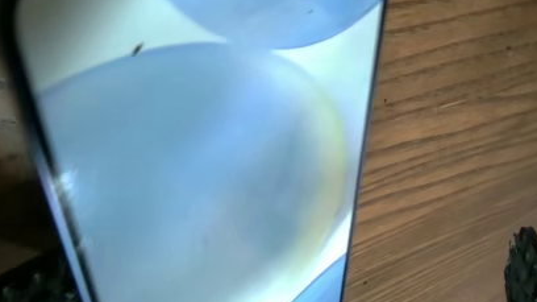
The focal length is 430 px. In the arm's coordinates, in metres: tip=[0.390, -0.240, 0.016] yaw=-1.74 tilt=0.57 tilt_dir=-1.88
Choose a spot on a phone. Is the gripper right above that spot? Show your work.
Phone: pixel (188, 42)
Spot straight below the gripper: (270, 207)
Gap right in the image: about -0.014 m
Gap up in the image: about 0.047 m
Image right, in the arm's axes = (cos(yaw), sin(yaw)) = (cos(-1.74), sin(-1.74)) = (-0.168, -0.986)
Image up, in the arm's axes = (-sin(yaw), cos(yaw)) = (0.986, -0.168)
Move = gap right * image right + gap up * image up = -0.014 * (-0.168, -0.986) + 0.047 * (0.986, -0.168) = (0.049, 0.006) m
Target = tip + move = (0.390, -0.240) + (0.049, 0.006) = (0.439, -0.234) m
Length of the move = sqrt(0.049^2 + 0.006^2) = 0.049 m
Lined up (within 0.02 m)? 0.049 >= 0.02, so no
